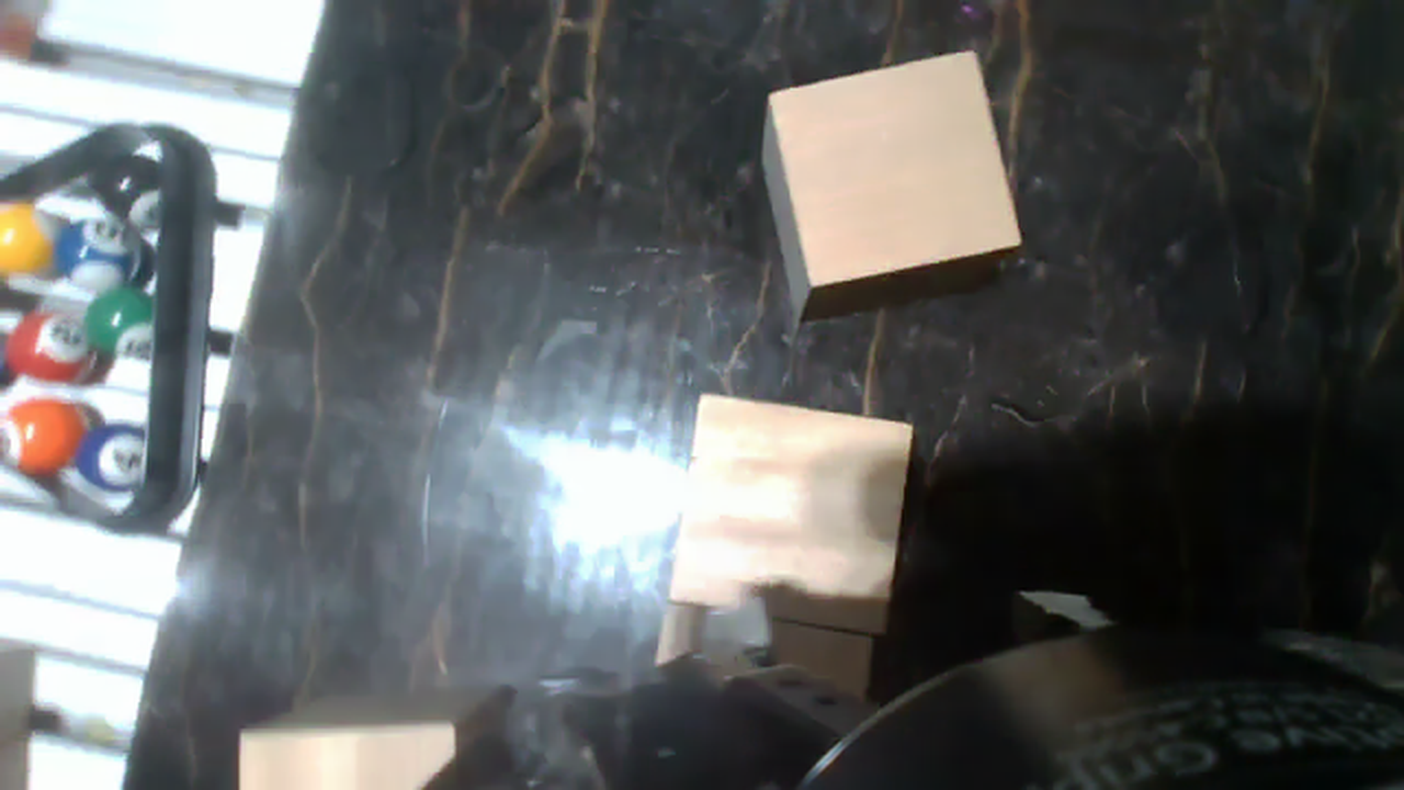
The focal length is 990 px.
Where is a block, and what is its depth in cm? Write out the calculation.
Location: (885, 165)
Endpoints: (864, 72), (912, 297)
Apparent span = sqrt((912 - 864)**2 + (297 - 72)**2) = 230 px
Real span ~ 7.0 cm
Depth = focal length * real span / apparent span = 990 * 7.0 / 230 = 30.1 cm
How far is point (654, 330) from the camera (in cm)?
33.2
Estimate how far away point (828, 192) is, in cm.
27.5
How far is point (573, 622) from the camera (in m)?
0.330
